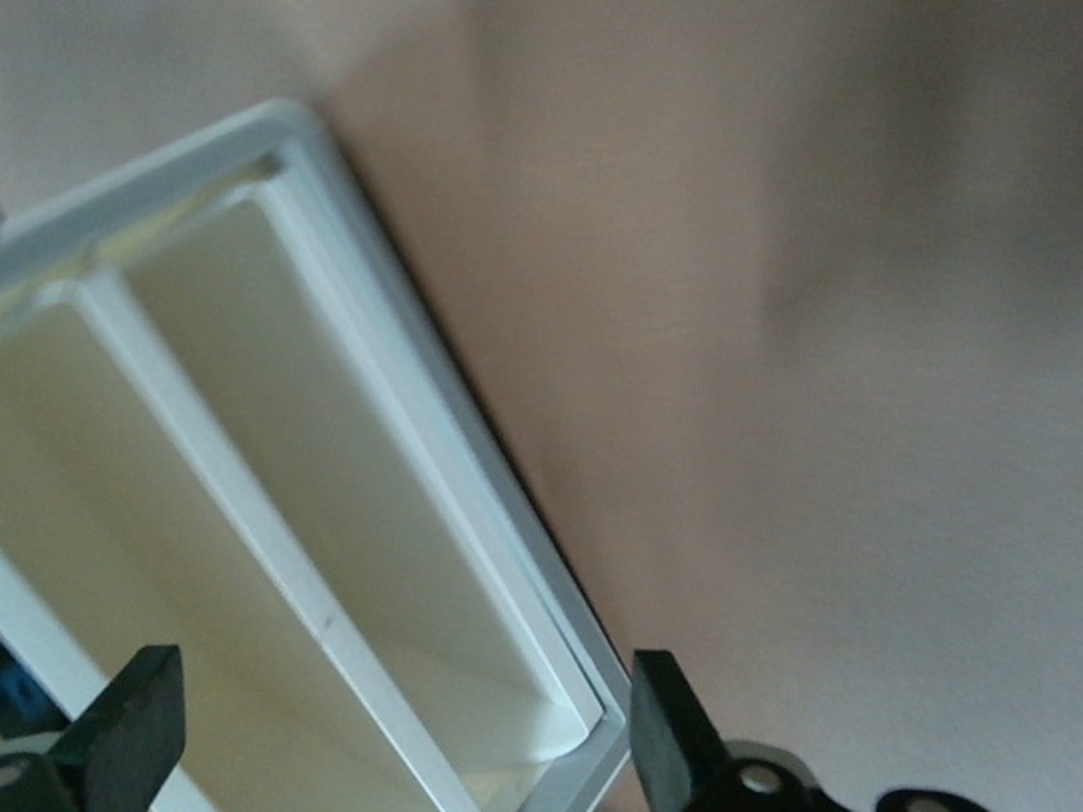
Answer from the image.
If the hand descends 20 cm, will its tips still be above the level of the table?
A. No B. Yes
A
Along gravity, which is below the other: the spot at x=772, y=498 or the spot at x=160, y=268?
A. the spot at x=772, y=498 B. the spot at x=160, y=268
A
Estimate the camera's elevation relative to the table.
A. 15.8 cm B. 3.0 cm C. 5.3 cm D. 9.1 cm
A
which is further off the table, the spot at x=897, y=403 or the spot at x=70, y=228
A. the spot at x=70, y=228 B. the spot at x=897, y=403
A
